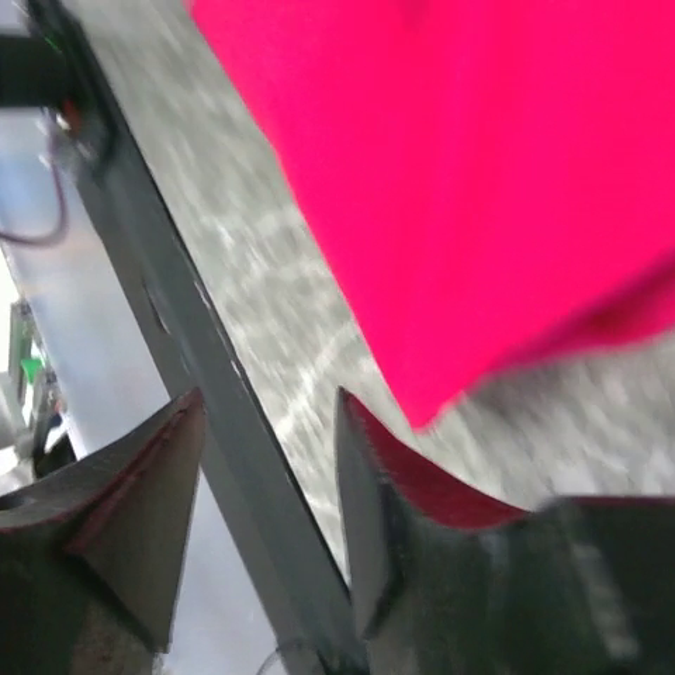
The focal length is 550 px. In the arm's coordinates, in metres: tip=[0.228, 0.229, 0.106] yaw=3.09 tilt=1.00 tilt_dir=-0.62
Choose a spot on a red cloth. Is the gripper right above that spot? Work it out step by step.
Red cloth: at (505, 165)
Spot straight below the gripper: (438, 340)
Gap right in the picture ≈ 0.011 m
Gap up in the picture ≈ 0.058 m
Picture right, in the arm's axes = (cos(yaw), sin(yaw)) = (cos(3.09), sin(3.09)) = (-0.999, 0.052)
Picture up, in the arm's axes = (-sin(yaw), cos(yaw)) = (-0.052, -0.999)
Move = gap right · picture right + gap up · picture up = 0.011 · (-0.999, 0.052) + 0.058 · (-0.052, -0.999) = (-0.014, -0.057) m
Goal = tip + move = (0.228, 0.229) + (-0.014, -0.057) = (0.214, 0.172) m
Length of the move = √((-0.014)² + (-0.057)²) = 0.059 m
Lined up (within 0.02 m)? 0.059 ≥ 0.02, so no
